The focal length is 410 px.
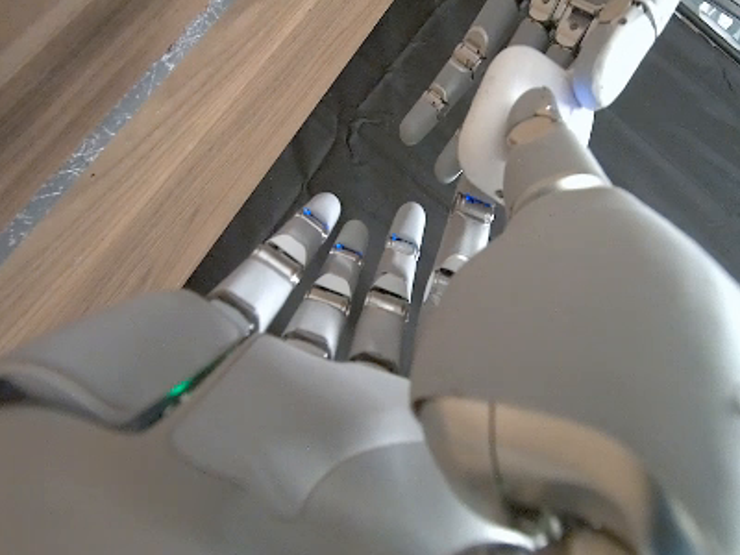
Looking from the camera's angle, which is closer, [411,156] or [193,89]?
[193,89]

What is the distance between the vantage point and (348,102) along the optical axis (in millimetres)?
672

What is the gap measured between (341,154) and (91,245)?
1.209 feet

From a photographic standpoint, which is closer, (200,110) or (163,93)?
(163,93)

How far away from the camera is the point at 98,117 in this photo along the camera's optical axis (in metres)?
0.307

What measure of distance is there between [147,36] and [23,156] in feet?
0.361

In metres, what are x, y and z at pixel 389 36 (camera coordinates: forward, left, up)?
(0.722, -0.038, 0.396)

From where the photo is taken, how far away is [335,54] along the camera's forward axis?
0.611 metres

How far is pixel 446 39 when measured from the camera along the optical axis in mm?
746

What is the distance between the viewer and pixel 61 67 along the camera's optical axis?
0.871 feet

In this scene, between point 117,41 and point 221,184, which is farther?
point 221,184

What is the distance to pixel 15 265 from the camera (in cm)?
31.2

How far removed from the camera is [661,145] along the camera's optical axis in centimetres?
79.9

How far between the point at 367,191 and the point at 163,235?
11.51 inches

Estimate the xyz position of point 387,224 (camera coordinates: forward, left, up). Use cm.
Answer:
(63.0, -3.0, 7.5)

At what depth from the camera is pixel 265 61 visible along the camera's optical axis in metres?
0.454

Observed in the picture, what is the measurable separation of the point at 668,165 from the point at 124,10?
3.046 feet

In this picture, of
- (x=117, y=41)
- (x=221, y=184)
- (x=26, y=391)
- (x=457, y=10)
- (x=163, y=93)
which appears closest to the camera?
(x=26, y=391)

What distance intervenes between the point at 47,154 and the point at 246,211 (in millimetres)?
309

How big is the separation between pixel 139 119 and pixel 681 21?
1.184 m

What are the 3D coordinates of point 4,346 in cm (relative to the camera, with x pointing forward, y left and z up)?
(34.4, 27.7, -4.9)

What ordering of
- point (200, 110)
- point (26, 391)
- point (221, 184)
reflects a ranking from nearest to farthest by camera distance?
point (26, 391) < point (200, 110) < point (221, 184)

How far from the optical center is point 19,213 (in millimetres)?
294
